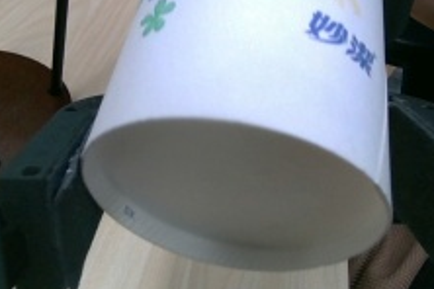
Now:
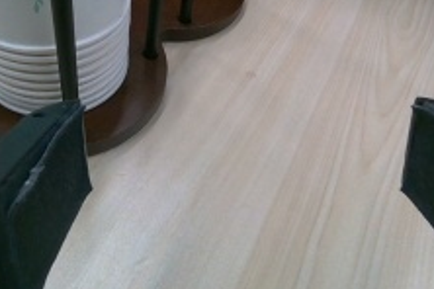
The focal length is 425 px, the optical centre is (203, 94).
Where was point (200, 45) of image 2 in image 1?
hidden
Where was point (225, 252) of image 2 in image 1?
out of view
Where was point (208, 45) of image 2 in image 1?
hidden
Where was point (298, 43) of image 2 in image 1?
hidden
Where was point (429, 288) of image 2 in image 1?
out of view
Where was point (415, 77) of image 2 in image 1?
hidden
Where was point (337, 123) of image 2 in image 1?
[177, 263]
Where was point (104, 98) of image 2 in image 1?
out of view
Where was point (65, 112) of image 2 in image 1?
on the gripper
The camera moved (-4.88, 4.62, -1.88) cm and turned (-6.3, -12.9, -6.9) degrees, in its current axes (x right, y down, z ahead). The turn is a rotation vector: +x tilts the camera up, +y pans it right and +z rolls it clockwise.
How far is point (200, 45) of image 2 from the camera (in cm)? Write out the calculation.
Match in image 1: hidden, so can't triangulate
Depth by eye ≈ 26.3 cm
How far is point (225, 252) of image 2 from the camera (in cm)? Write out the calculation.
Match in image 1: out of view, so can't triangulate
Depth by eye ≈ 18.3 cm
